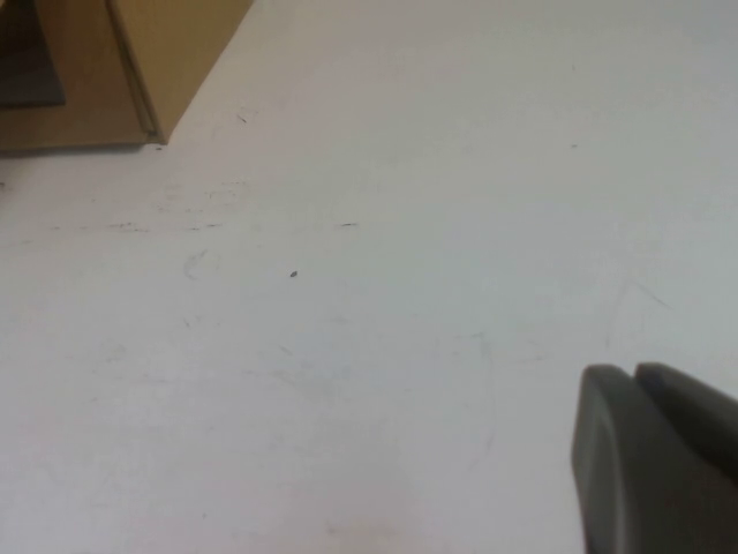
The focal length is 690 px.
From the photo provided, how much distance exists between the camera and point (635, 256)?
0.32m

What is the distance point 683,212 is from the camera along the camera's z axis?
1.132 ft

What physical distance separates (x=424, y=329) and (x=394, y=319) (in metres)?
0.01

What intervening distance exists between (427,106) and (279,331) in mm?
215

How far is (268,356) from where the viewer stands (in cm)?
30.1

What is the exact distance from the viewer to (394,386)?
0.923ft

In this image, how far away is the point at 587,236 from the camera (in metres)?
0.34

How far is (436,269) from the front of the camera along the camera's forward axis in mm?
333

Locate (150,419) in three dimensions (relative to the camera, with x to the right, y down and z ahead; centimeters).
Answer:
(-8.4, 5.4, 28.1)

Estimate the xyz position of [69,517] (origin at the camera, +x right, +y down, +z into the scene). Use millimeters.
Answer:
(-103, 83, 250)

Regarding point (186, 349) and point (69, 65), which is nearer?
point (186, 349)

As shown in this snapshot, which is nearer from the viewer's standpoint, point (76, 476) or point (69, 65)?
point (76, 476)

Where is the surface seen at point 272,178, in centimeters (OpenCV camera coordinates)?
(-5.1, -6.3, 40.8)

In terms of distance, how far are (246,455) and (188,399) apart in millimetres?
40

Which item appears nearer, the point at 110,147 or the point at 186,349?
the point at 186,349

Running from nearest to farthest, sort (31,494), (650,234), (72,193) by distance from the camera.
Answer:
(31,494) → (650,234) → (72,193)

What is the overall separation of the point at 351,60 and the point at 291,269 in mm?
241

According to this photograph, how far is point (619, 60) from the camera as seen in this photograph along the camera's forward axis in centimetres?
47.5

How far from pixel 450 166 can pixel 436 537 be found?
8.95 inches

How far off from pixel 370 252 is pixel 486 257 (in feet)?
0.19

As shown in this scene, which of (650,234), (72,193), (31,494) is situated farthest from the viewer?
(72,193)

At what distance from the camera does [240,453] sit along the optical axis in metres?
0.26

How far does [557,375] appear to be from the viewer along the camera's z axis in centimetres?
27.7
